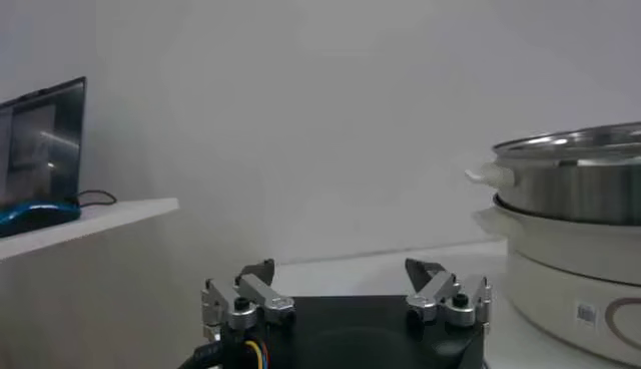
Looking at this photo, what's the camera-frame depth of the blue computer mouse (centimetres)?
37 cm
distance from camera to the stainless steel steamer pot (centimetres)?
29 cm
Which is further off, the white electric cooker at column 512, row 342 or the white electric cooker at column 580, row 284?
the white electric cooker at column 512, row 342
